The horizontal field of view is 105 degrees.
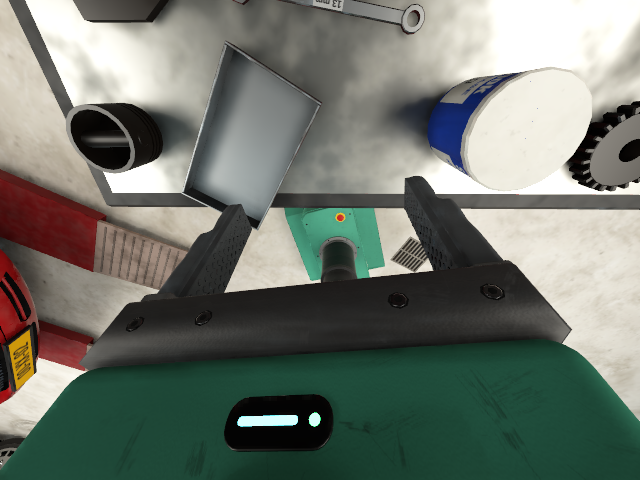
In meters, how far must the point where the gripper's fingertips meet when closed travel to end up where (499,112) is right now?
0.188

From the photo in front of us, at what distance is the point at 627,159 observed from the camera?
0.319 m

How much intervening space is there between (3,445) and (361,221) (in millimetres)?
5314

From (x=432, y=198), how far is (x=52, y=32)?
18.32 inches

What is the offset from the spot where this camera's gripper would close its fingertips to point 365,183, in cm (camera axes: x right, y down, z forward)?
(6.6, -6.3, 21.5)

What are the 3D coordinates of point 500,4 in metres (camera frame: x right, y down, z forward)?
(0.192, -0.250, 0.263)

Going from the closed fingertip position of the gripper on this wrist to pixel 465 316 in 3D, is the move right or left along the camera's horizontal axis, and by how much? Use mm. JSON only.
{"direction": "right", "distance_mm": 29}

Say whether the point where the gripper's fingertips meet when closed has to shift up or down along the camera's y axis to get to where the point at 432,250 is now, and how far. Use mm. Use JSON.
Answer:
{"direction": "down", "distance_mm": 25}

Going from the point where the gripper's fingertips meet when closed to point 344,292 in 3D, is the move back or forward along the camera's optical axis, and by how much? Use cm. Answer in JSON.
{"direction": "back", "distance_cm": 8.8}

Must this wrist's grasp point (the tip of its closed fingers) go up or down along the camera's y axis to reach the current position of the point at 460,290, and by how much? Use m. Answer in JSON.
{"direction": "down", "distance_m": 0.033}

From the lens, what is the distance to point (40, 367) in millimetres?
2395

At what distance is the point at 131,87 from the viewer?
316 mm

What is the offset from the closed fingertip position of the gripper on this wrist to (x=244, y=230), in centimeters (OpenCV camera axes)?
(-4.8, 1.5, 0.0)

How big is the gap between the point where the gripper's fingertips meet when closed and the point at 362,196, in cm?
24.0

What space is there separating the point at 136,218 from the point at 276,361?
1.844 m

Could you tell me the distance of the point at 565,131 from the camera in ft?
0.716

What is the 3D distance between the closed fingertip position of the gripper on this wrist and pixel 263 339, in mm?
105

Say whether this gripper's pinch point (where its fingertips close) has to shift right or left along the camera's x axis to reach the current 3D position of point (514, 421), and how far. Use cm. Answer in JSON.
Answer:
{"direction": "right", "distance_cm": 2.8}

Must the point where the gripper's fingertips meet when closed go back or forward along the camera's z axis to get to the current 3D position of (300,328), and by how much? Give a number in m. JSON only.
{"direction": "back", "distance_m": 0.094}

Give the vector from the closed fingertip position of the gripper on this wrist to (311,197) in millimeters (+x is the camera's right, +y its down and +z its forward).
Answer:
(-15, -45, 231)
